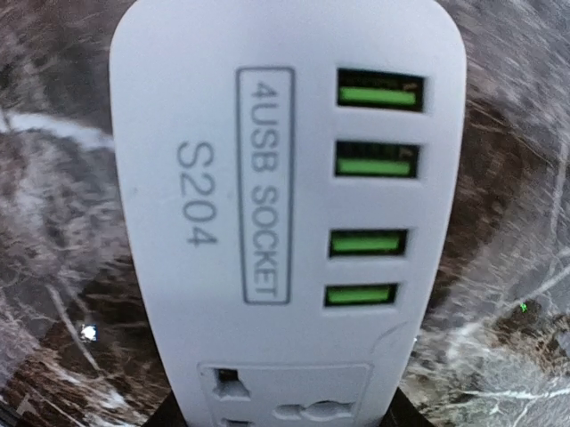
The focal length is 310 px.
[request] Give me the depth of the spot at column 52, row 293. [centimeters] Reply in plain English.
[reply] The camera is 9 cm from the spot at column 52, row 293.
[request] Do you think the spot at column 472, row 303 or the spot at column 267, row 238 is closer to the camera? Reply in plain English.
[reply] The nearer one is the spot at column 267, row 238.
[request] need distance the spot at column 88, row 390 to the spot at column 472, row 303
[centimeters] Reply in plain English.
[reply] It comes to 16 cm.
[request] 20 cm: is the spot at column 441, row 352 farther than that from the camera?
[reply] No
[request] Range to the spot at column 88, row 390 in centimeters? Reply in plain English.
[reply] Estimated at 10 cm.
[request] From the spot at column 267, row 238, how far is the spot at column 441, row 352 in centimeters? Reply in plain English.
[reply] My estimate is 10 cm.
